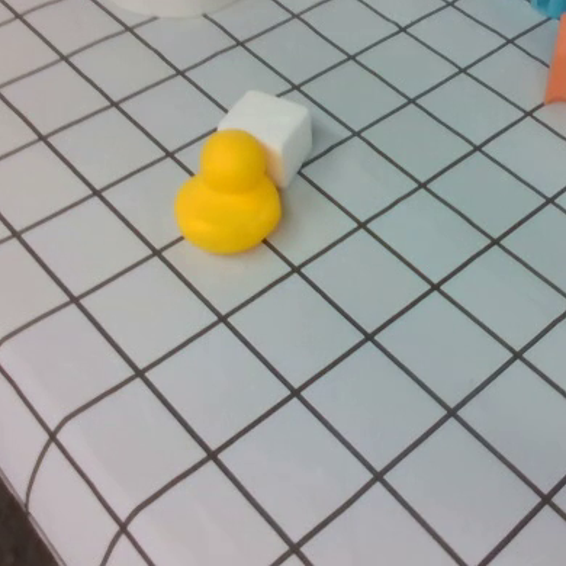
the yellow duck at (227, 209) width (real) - 4 cm.
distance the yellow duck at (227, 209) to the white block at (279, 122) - 5 cm.
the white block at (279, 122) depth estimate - 41 cm.
